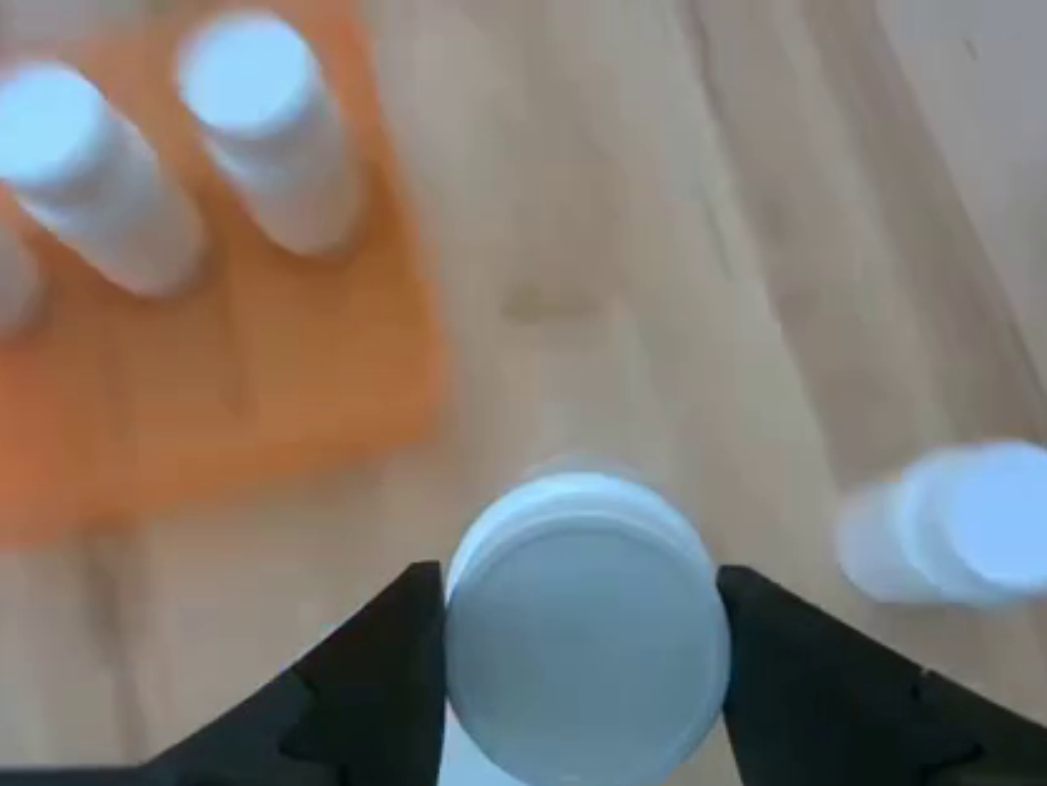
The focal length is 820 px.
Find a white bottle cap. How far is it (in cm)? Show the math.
Location: (252, 84)
Opposite edges: (202, 124), (309, 49)
Size in the image = √((309 − 202)² + (124 − 49)²) = 131 px
Actual size ≈ 3.5 cm
Depth = focal length × actual size ÷ size in the image = 820 × 3.5 ÷ 131 = 21.9 cm
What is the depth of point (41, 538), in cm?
26.8
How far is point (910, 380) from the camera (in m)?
0.277
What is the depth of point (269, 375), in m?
0.278
